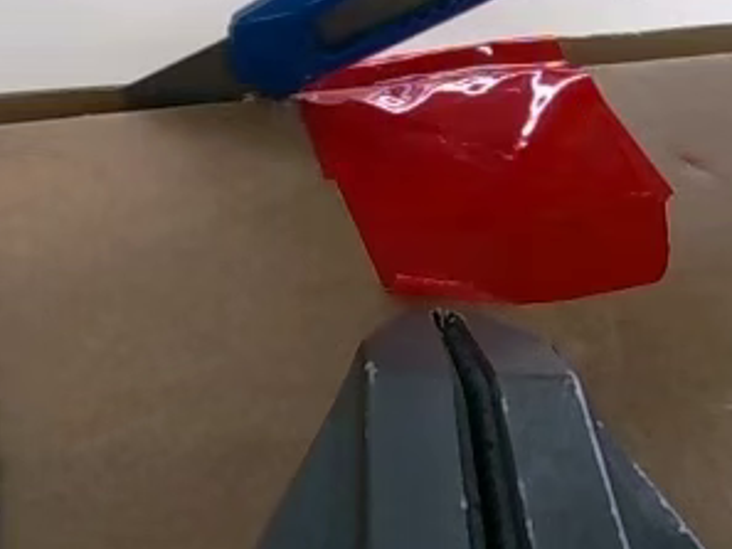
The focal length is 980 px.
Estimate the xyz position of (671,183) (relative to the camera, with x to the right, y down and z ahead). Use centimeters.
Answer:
(4.1, -1.2, 13.2)

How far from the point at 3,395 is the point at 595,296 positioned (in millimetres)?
67

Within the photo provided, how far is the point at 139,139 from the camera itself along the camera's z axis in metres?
0.13

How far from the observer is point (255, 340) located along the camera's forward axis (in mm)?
106

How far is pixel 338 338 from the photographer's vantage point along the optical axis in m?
0.11

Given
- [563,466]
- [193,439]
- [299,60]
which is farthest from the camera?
[299,60]

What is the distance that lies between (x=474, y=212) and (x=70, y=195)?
5.0 cm

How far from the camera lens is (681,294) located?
11.8 centimetres

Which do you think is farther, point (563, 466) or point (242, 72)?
point (242, 72)

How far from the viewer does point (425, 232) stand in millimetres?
120

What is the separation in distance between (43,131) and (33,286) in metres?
0.03

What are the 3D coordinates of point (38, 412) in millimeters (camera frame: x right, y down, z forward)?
(-33, 14, 99)

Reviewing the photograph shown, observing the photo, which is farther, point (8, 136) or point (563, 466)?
point (8, 136)

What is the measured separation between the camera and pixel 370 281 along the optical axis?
0.11 m

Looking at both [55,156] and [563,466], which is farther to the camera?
[55,156]

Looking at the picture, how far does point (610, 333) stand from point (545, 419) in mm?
41

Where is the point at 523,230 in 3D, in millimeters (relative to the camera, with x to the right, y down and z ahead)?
(20, -6, 122)

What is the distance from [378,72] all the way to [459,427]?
0.08 m

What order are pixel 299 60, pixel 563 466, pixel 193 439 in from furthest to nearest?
1. pixel 299 60
2. pixel 193 439
3. pixel 563 466

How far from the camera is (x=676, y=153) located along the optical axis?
13.6 centimetres

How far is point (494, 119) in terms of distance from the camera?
0.13 meters

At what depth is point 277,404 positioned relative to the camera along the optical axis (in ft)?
0.33
